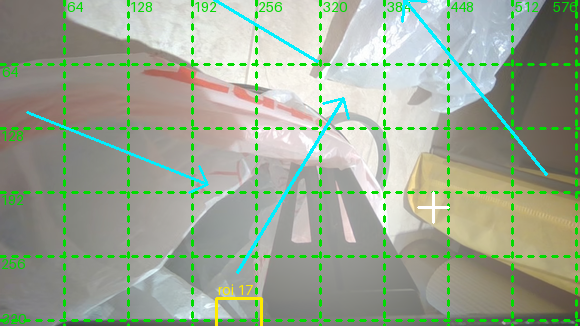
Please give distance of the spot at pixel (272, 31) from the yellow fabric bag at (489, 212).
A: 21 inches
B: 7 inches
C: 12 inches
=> A
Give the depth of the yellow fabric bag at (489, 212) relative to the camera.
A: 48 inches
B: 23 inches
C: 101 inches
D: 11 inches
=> B
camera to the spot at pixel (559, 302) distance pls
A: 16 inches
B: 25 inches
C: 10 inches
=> B
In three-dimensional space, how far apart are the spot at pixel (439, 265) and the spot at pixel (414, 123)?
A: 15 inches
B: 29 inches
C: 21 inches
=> A
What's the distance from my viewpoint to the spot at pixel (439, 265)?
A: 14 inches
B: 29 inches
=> B
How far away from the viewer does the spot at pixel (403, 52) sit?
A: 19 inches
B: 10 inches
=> A
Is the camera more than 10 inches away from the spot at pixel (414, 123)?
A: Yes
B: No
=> A
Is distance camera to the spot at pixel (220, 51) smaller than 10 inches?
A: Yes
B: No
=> B
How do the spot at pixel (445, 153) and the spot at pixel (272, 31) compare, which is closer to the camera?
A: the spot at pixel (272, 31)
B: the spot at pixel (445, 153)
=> A
